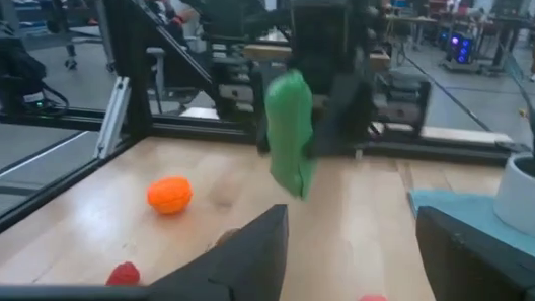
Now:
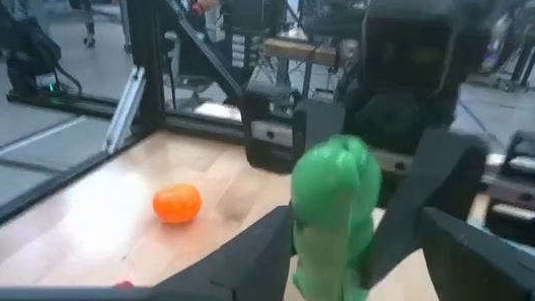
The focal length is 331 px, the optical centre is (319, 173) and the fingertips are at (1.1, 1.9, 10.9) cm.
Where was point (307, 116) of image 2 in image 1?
[263, 77]
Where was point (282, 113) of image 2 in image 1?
[242, 79]
